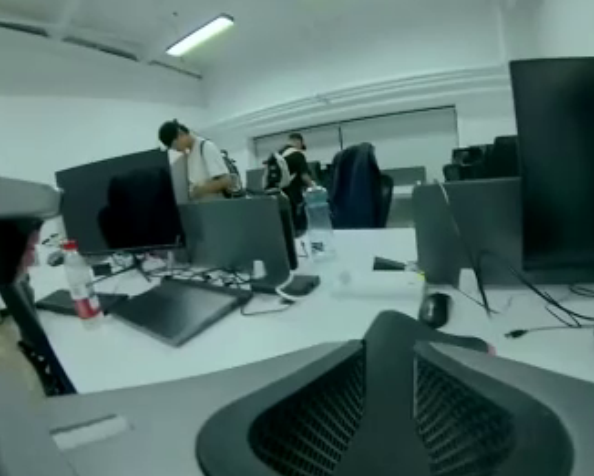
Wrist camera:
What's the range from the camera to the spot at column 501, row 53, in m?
It's 1.868 m away.

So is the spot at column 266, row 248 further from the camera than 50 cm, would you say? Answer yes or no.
Yes.

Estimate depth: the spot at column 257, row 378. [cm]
It's roughly 8.4 cm from the lens.

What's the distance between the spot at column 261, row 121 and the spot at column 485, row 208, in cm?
Just about 433.4 cm.

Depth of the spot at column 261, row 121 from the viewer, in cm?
Roughly 427.9 cm.

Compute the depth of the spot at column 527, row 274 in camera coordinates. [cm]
About 43.4 cm from the camera.

